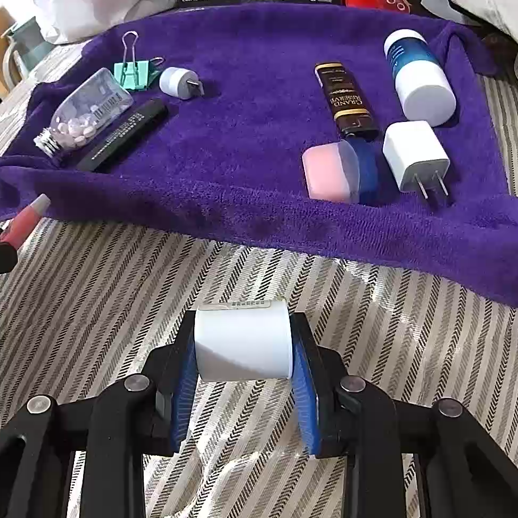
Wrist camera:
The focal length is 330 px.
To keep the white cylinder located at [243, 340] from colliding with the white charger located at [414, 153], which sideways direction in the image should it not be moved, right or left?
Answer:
right
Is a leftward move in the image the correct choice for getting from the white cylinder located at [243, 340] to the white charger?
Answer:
no
